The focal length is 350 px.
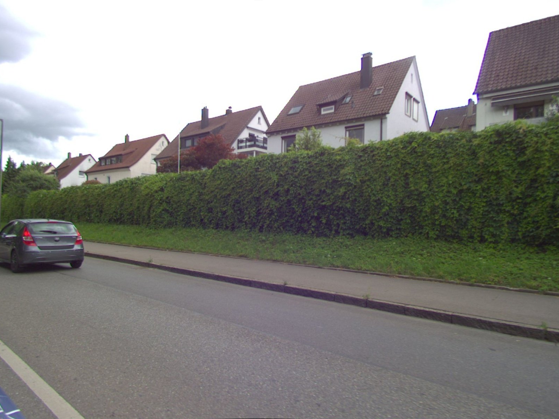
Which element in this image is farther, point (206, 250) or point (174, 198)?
point (174, 198)

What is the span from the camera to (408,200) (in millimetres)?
10589

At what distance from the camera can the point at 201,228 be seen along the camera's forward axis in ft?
53.8

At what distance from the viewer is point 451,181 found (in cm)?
982

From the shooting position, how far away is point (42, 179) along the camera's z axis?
3589 cm

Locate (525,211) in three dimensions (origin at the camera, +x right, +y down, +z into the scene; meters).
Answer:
(5.92, 0.04, 8.75)

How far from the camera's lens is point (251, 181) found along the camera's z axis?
47.1ft

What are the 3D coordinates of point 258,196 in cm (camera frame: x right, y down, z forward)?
(-87, -52, 1412)

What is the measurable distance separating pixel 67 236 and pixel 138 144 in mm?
42992

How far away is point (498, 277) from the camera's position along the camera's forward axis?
7.57 meters

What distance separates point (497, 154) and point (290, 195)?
647 cm

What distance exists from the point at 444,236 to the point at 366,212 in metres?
2.34

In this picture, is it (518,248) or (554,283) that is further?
(518,248)

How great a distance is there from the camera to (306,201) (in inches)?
505

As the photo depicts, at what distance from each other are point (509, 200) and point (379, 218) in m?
3.32

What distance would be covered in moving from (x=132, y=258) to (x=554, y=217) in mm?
12069

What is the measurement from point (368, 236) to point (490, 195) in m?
3.46

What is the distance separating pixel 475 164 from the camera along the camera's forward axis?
376 inches

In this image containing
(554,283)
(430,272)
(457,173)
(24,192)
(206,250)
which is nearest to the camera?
(554,283)

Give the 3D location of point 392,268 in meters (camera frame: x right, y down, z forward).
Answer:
(2.80, 1.42, 8.84)

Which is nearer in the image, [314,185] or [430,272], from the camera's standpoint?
[430,272]

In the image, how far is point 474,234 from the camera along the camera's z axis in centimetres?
953

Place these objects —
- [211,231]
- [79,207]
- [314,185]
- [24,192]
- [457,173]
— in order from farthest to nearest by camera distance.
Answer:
[24,192]
[79,207]
[211,231]
[314,185]
[457,173]
